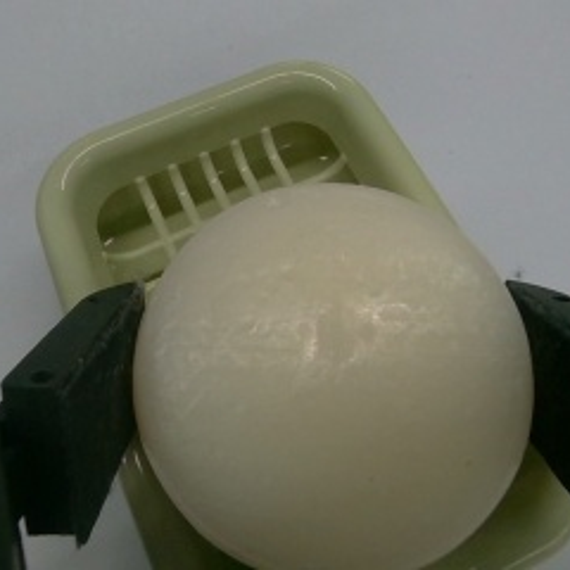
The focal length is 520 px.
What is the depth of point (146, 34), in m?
0.176
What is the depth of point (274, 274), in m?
0.076
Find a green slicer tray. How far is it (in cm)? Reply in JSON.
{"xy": [288, 127], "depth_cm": 13.6}
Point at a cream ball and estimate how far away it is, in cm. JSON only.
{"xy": [336, 390], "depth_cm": 7.0}
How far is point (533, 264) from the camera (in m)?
0.144
